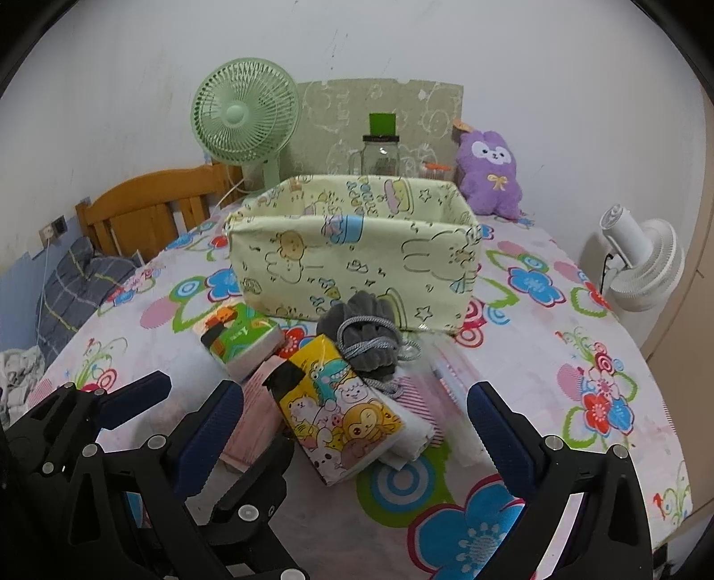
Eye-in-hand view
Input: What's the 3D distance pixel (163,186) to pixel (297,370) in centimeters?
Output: 85
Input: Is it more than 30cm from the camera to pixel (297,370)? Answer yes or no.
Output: no
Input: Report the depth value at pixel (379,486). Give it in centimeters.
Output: 13
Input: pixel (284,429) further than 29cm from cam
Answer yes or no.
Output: no
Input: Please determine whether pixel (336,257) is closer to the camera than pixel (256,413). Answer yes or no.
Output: no
